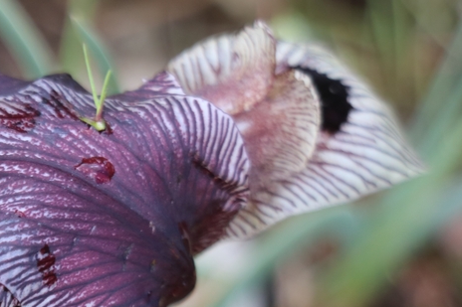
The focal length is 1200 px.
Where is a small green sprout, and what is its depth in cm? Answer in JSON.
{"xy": [96, 97], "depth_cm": 15.3}
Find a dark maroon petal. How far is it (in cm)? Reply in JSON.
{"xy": [81, 203], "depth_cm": 14.8}
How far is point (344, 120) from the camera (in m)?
0.18
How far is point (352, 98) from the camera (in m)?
0.18
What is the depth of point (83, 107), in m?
0.15
